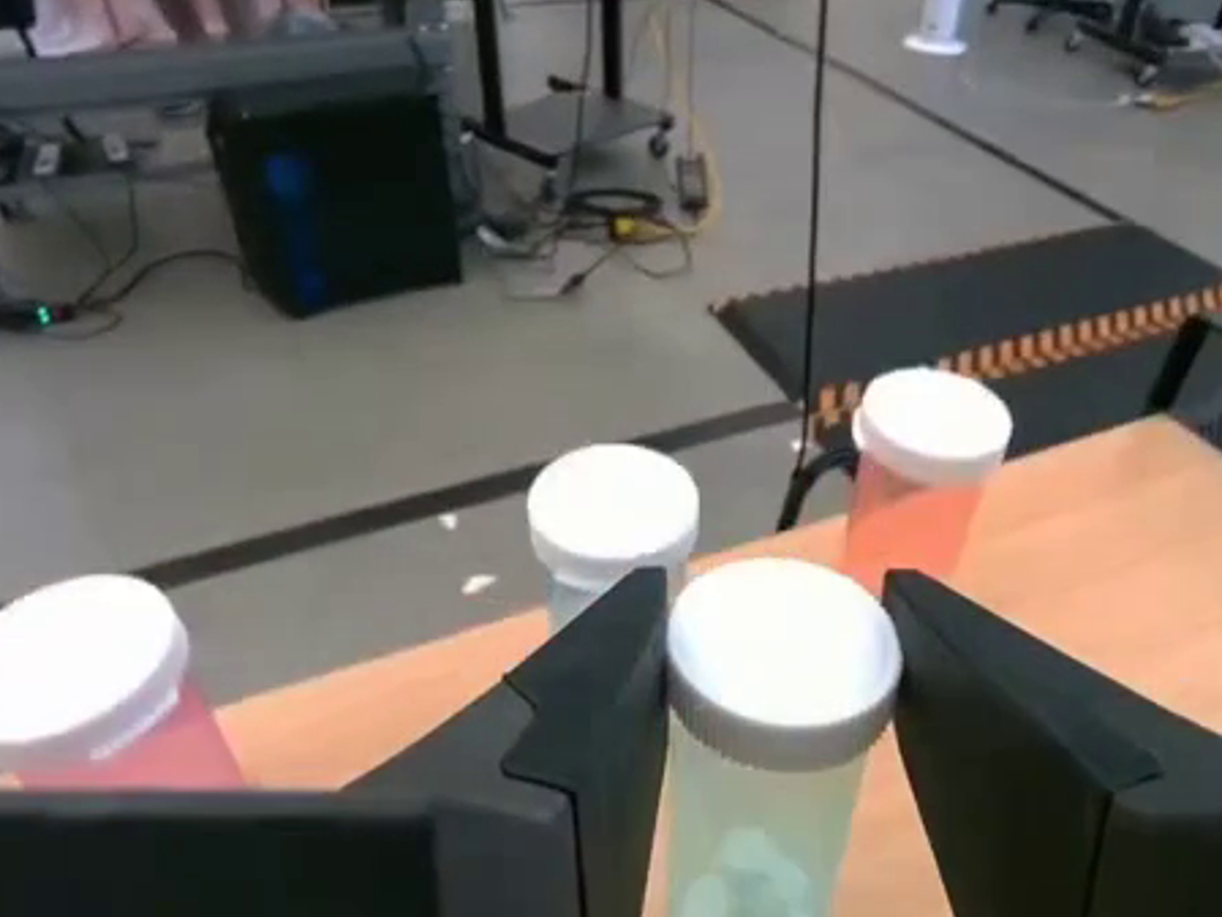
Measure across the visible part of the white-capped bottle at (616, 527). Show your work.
Actual span ~ 2.6 cm
Edge pixels: (531, 548), (698, 509)
Span in pixels = sqrt((698 - 531)**2 + (548 - 509)**2) = 171 px
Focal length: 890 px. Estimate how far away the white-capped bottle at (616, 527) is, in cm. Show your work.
Depth = focal length * actual span / span in pixels = 890 * 2.6 / 171 = 13.5 cm
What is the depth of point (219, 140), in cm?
187.0
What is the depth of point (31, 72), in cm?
195.3
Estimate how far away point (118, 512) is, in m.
1.607
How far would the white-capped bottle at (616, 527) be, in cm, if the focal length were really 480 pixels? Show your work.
Depth = focal length * actual span / span in pixels = 480 * 2.6 / 171 = 7.3 cm
